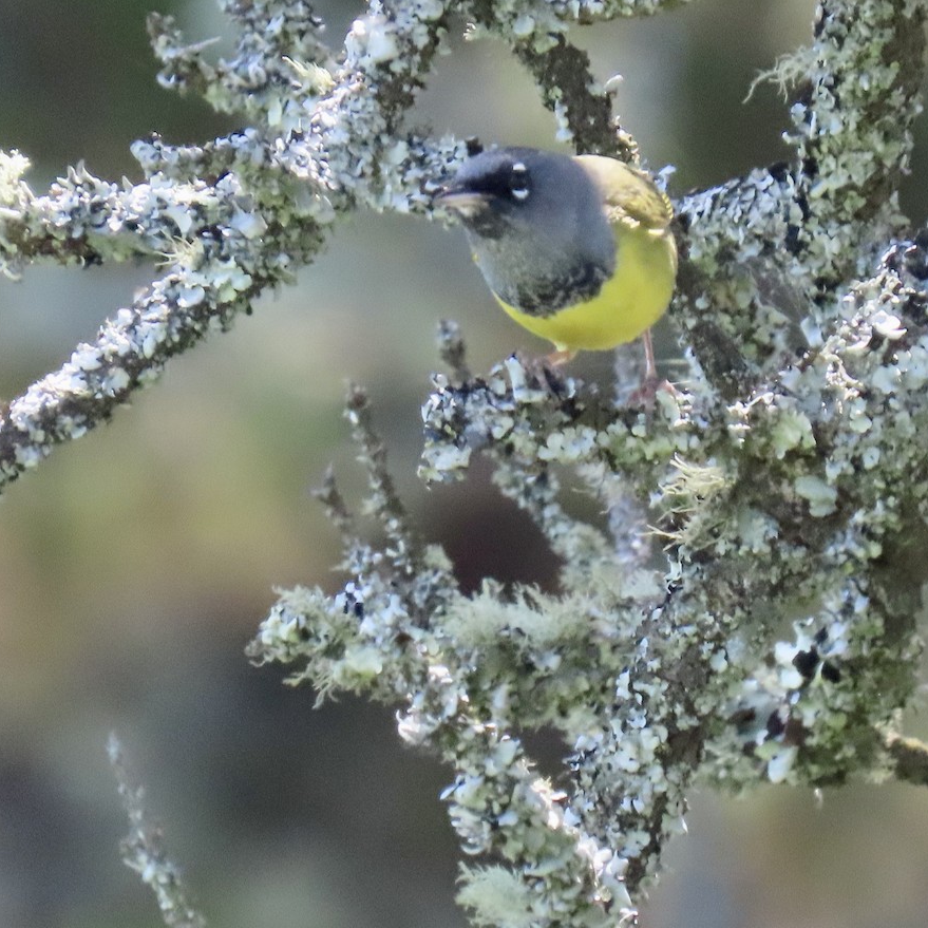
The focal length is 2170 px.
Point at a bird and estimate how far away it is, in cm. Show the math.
Location: (567, 246)
Opposite edges: (466, 161), (656, 320)
Size in the image = √((656 - 466)² + (320 - 161)²) = 248 px
Real size ≈ 6.4 cm
Distance = focal length · real size / size in the image = 2170 · 6.4 / 248 = 56.0 cm
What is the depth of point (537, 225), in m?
0.555
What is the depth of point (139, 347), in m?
0.496
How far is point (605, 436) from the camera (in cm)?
45.7
